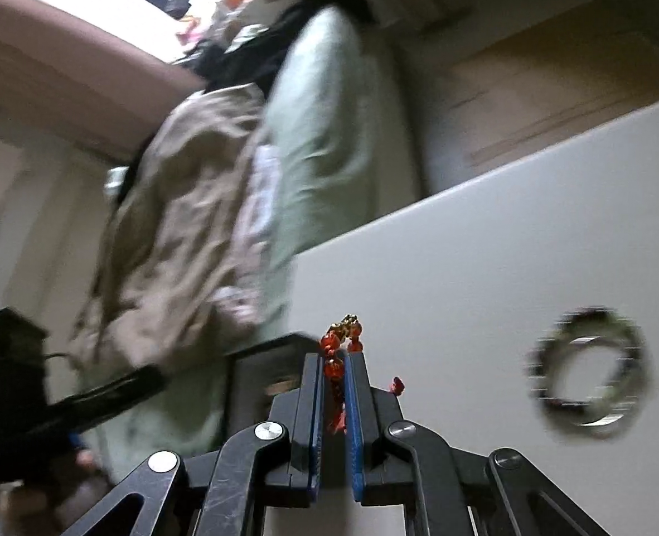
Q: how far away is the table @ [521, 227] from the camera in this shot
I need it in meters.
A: I'd say 0.210 m.
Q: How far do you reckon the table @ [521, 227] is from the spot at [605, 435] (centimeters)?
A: It's about 14.7 cm.
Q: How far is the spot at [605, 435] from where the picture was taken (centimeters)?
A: It's roughly 12.1 cm from the lens.
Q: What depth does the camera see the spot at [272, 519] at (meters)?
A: The camera is 0.256 m from the spot at [272, 519].
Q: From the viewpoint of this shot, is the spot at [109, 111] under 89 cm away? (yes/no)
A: no
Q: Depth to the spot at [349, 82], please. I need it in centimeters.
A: About 72.8 cm.
